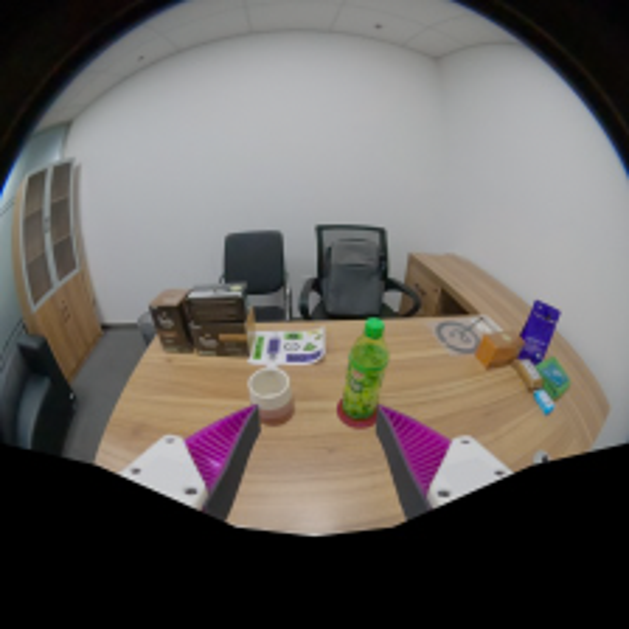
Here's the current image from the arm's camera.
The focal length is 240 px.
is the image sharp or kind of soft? It's fairly soft and low-res, so small print isn't readable.
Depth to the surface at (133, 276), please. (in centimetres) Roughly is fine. 166cm
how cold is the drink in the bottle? can't tell from a photo
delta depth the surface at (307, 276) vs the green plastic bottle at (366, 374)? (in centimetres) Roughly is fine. 147cm
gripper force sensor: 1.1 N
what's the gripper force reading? 1.1 N
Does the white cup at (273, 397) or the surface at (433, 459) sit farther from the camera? the white cup at (273, 397)
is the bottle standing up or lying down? It's standing upright on the table.
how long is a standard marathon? about 42.2 km
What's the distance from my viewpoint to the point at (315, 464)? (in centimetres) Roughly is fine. 35cm
